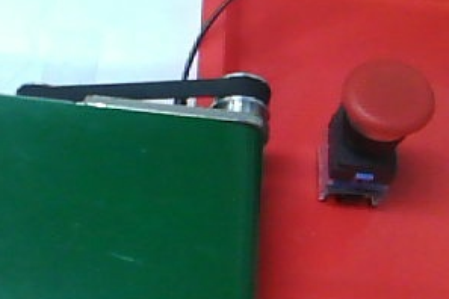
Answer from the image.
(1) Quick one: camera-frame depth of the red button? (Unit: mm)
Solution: Approximately 317 mm.
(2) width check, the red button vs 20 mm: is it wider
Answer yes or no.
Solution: Yes.
